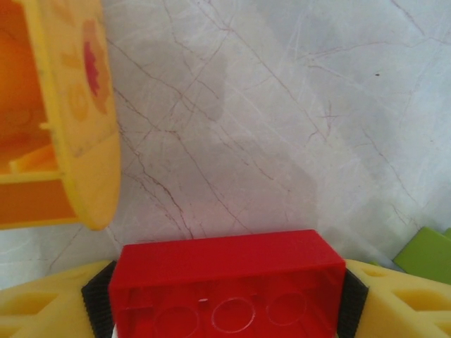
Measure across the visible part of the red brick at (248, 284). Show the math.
Physical size ≈ 6.5 cm
Edges: (110, 284), (342, 284)
Size in the image = 342 − 110 = 232 px
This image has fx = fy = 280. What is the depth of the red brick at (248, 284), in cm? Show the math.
Distance from the camera = focal length × physical size / size in the image = 280 × 6.5 / 232 = 7.8 cm
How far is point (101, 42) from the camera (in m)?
0.062
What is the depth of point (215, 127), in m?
0.084
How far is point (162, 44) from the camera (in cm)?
7.5
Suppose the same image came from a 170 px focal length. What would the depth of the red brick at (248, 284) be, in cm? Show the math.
Distance from the camera = focal length × physical size / size in the image = 170 × 6.5 / 232 = 4.8 cm
